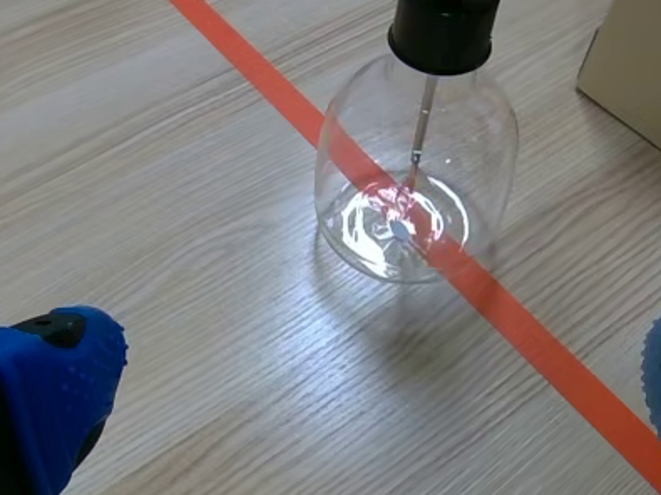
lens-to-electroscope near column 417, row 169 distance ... 28.2 centimetres.
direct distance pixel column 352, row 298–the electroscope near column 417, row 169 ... 7.9 centimetres.
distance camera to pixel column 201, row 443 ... 28.5 centimetres.
